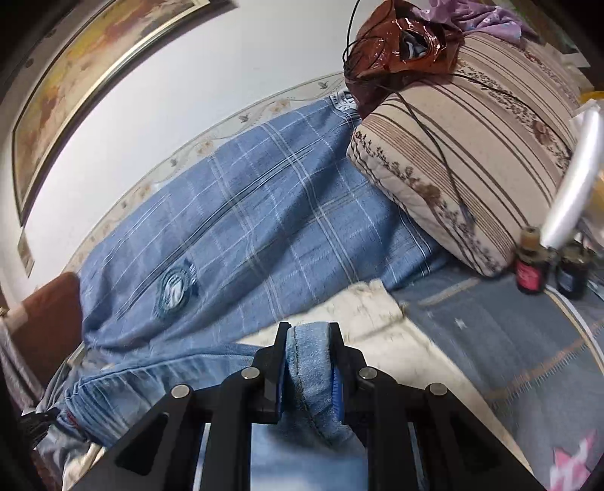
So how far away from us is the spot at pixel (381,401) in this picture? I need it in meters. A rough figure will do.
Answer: 0.06 meters or so.
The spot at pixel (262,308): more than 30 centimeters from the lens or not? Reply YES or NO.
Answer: YES
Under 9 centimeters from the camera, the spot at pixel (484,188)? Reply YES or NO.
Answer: NO
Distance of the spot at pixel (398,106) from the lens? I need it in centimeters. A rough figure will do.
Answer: 24 centimeters.
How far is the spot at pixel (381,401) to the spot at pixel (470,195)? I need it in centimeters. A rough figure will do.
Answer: Approximately 28 centimeters.
